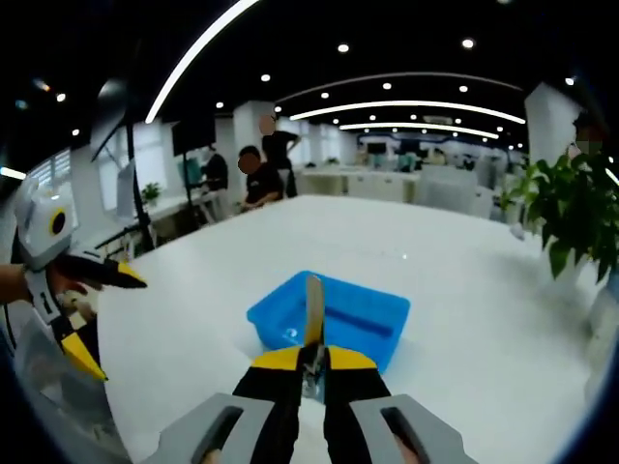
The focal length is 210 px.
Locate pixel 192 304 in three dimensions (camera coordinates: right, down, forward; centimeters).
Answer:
(-22.1, 10.9, 32.2)

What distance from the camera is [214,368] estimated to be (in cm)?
20.2

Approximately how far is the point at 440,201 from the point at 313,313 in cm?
137.0

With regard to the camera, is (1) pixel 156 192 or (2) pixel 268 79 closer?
(1) pixel 156 192

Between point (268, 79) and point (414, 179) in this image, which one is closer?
point (414, 179)

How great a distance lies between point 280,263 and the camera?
0.45 meters

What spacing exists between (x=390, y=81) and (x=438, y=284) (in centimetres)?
399.3

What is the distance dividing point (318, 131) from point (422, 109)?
2.74 m

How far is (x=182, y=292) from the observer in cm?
35.5

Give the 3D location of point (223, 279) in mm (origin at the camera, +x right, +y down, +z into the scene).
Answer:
(-186, 73, 399)

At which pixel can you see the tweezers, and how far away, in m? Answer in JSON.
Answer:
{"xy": [313, 304], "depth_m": 0.080}

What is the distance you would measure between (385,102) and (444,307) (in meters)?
4.43

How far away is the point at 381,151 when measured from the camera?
4.29m

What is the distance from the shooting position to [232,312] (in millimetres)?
303

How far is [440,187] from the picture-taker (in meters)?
1.11

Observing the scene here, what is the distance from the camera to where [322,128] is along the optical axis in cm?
481.8

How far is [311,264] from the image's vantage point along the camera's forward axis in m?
0.44

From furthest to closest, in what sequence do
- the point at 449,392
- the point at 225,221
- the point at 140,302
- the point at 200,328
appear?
1. the point at 225,221
2. the point at 140,302
3. the point at 200,328
4. the point at 449,392
